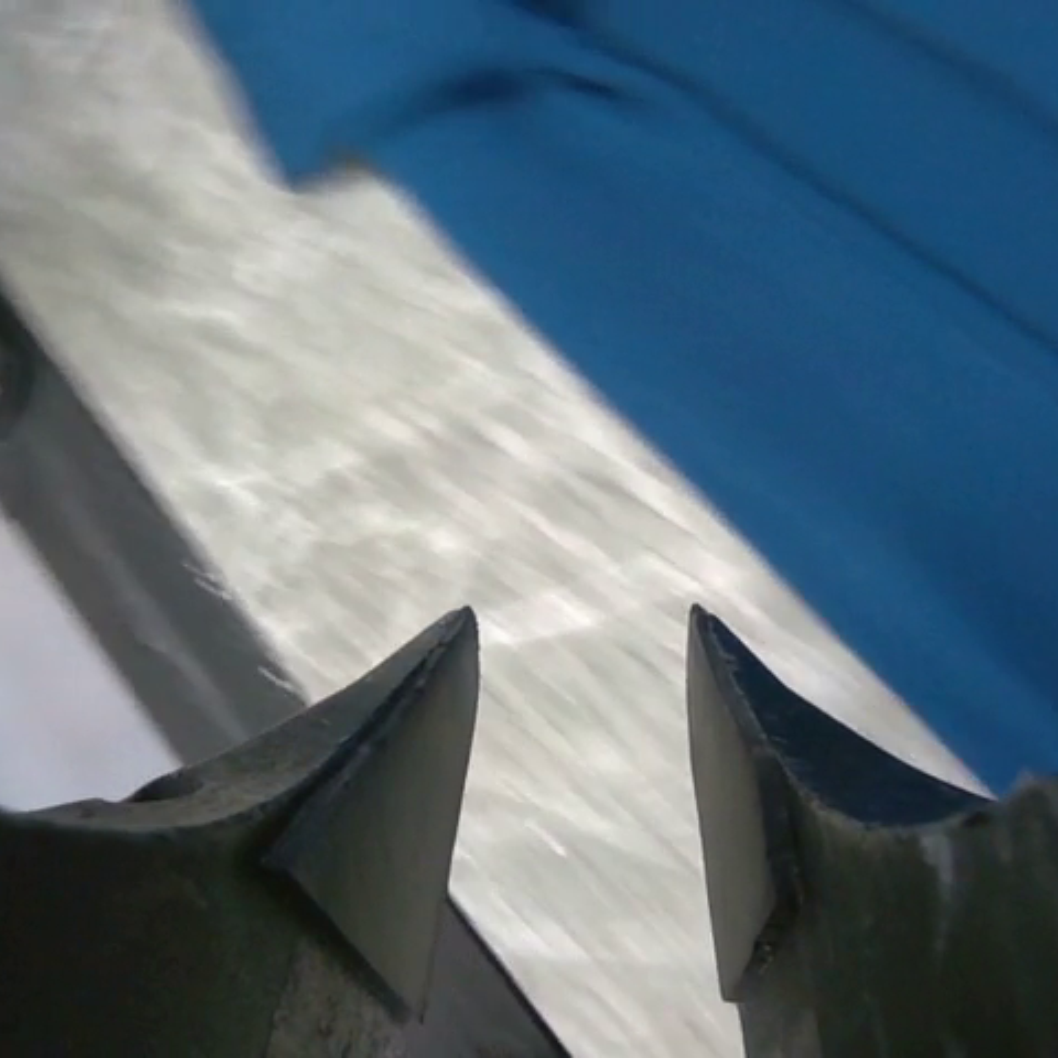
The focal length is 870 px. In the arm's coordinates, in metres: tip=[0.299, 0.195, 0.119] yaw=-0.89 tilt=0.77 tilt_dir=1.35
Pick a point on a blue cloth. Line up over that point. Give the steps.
Blue cloth: pixel (933, 276)
Where the gripper would land: (798, 494)
Error right in the image ~ 0.030 m
Error up in the image ~ 0.057 m
Image right, in the arm's axes = (cos(yaw), sin(yaw)) = (cos(-0.89), sin(-0.89)) = (0.629, -0.777)
Image up, in the arm's axes = (-sin(yaw), cos(yaw)) = (0.777, 0.629)
Move = error right * image right + error up * image up = 0.030 * (0.629, -0.777) + 0.057 * (0.777, 0.629) = (0.063, 0.013) m
Target = tip + move = (0.299, 0.195) + (0.063, 0.013) = (0.362, 0.208) m
Distance to move = sqrt(0.063**2 + 0.013**2) = 0.064 m
Already lined up (within 0.02 m)? 0.064 >= 0.02, so no
